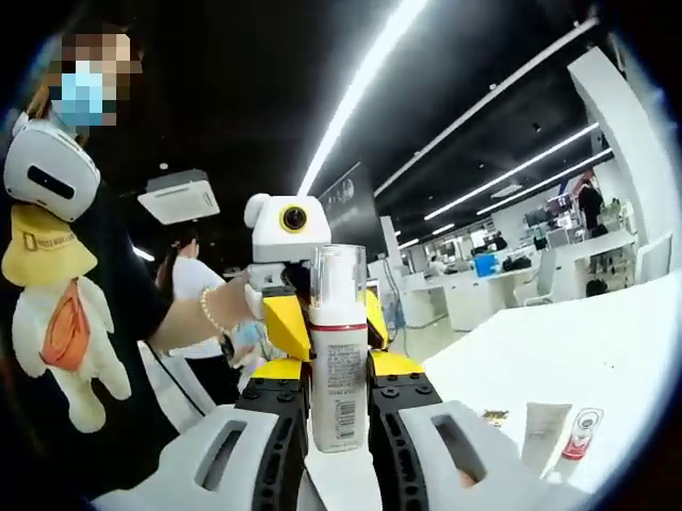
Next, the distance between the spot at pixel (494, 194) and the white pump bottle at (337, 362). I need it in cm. 625.2 cm
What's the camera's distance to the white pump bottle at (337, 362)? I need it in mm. 98 mm
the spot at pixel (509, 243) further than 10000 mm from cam no
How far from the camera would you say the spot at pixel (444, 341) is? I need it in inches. 103.6 in
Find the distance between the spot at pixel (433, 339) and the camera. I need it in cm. 290.0 cm
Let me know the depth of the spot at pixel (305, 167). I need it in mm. 2805 mm
